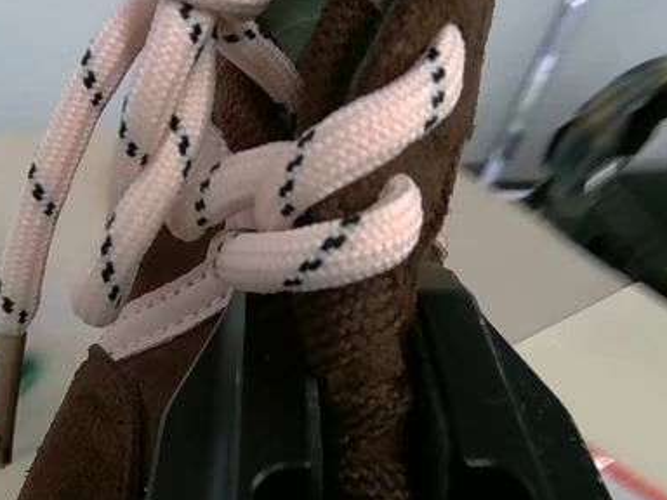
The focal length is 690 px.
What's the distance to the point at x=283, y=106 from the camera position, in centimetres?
8.1 cm
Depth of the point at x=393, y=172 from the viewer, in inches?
2.6 in
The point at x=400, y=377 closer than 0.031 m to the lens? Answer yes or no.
No
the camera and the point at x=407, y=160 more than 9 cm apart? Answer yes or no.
No
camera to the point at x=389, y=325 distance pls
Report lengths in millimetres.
65 mm
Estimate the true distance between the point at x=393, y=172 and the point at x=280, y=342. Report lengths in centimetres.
1.9 cm
